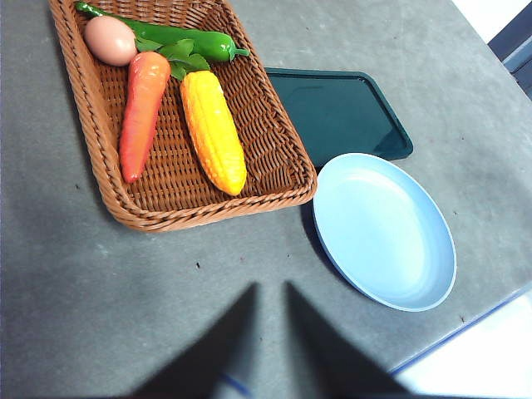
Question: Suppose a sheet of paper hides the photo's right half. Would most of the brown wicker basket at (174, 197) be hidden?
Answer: No.

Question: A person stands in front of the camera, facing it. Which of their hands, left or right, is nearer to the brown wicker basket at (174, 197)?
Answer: Right.

